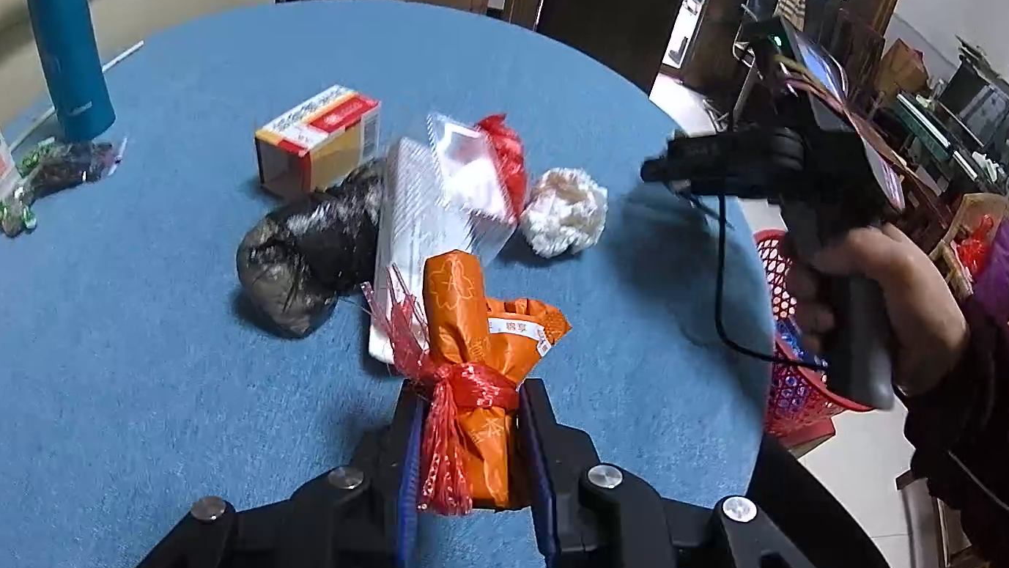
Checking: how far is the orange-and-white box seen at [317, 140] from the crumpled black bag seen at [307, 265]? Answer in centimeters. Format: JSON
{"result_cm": 9.3}

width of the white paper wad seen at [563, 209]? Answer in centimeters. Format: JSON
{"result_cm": 4.9}

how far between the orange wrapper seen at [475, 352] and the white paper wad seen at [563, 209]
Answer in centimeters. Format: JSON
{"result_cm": 18.2}

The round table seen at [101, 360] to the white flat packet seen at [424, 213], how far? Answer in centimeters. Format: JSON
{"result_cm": 19.9}

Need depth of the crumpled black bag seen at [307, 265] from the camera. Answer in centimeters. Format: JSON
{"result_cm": 20.8}

